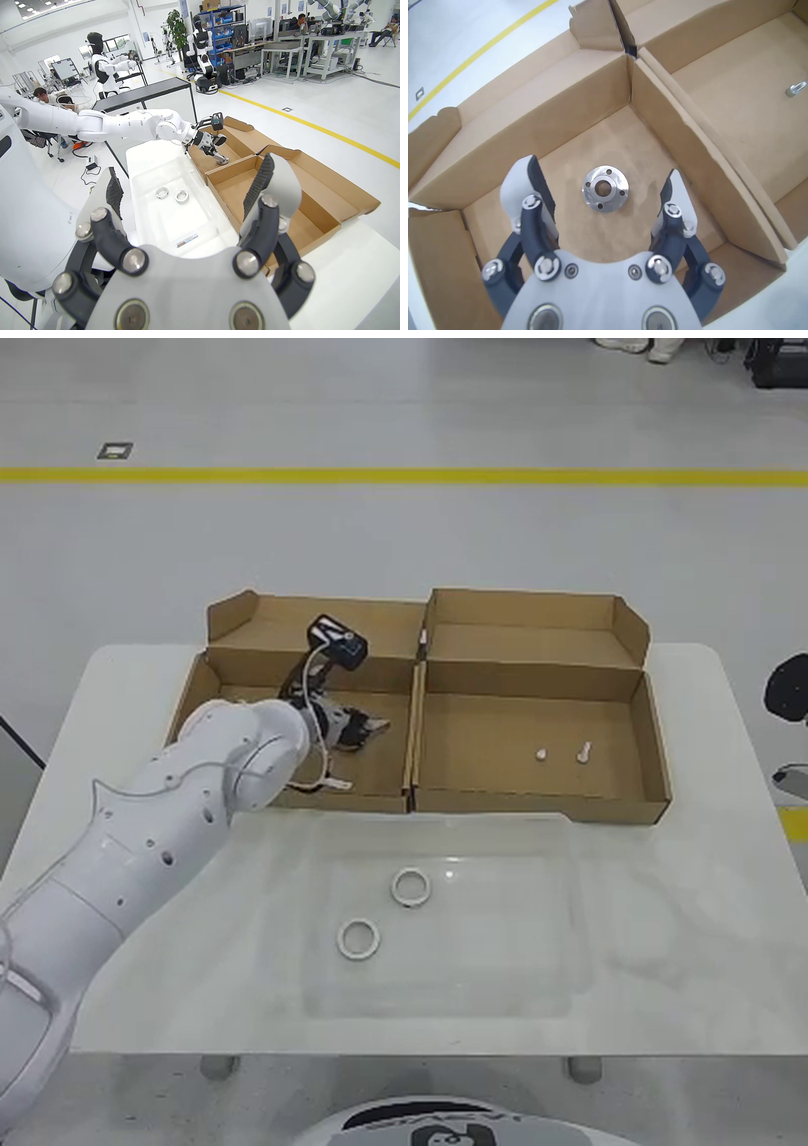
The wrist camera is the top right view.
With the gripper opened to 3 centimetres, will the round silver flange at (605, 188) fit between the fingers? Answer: no
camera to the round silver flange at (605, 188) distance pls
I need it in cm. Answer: 17.5 centimetres
